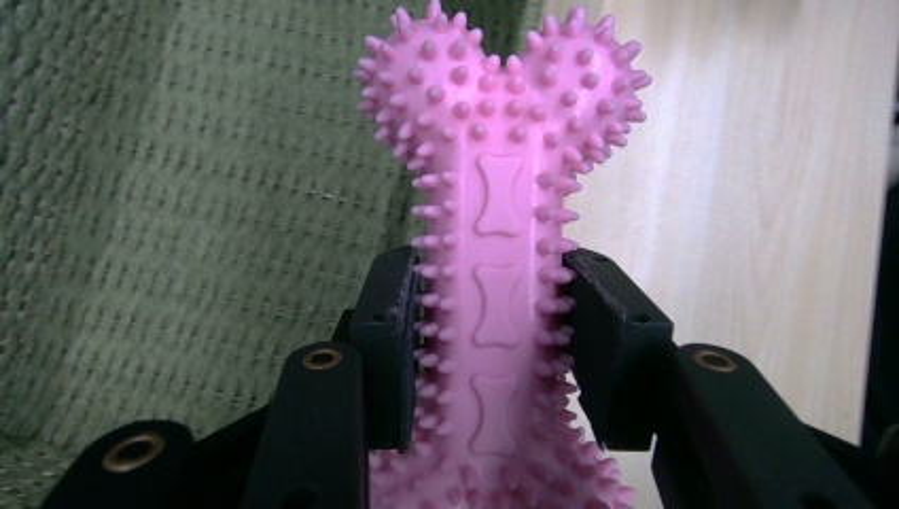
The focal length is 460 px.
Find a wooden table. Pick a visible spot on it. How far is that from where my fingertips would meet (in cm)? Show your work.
Where the fingertips would meet: at (488, 285), depth ≈ 11.4 cm
Wooden table: at (764, 191), depth ≈ 28.4 cm
Forward = object depth - fingertip depth = 28.4 - 11.4 = 17.0 cm
Right of the fingertips ≈ 18.6 cm
Down from the fingertips ≈ -4.7 cm
Distance = √(forward² + right² + down²) = √(17.0² + 18.6² + (-4.7)²) = 25.6 cm
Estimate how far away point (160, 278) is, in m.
0.279
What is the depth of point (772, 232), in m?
0.282
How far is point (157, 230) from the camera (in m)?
0.281
